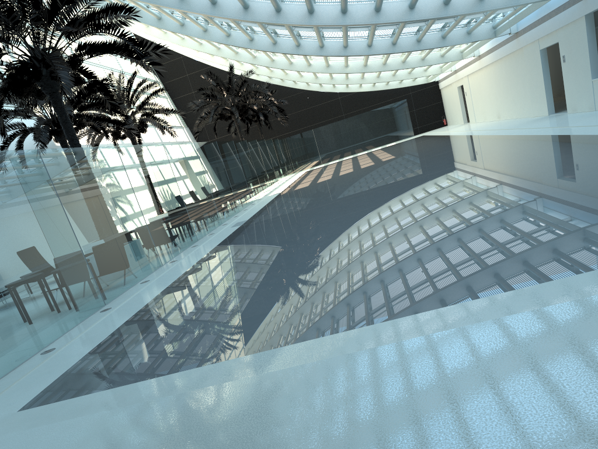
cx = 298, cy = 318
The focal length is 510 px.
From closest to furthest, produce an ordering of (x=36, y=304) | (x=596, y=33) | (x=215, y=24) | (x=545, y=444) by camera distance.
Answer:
(x=545, y=444) → (x=36, y=304) → (x=596, y=33) → (x=215, y=24)

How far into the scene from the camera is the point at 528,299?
3750 millimetres

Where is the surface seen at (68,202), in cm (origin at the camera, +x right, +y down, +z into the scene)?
(-379, -192, 838)

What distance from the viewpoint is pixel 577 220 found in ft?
17.5

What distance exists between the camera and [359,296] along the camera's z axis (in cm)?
508

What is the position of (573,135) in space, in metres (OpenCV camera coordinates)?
(6.36, -4.27, 11.82)

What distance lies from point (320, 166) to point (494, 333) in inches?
1440

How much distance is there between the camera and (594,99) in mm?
15104

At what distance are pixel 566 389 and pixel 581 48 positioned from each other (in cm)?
1668

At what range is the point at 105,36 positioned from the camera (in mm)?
32257

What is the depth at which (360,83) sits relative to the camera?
3177 cm

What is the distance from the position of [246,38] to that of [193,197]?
9932 mm

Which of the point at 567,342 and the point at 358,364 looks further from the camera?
the point at 358,364

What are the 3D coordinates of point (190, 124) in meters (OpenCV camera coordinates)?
(-8.52, -15.25, 39.84)

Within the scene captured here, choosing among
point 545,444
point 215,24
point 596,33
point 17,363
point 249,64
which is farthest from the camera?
point 249,64

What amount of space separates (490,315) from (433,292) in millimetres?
922

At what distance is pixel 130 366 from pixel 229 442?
8.34ft

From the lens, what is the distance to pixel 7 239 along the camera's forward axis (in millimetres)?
6771

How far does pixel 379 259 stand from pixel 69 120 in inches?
335

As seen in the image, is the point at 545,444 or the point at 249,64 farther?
the point at 249,64

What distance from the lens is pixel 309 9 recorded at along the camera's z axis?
14.3 metres

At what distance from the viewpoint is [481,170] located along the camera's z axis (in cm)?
1088

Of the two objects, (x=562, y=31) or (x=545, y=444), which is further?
(x=562, y=31)
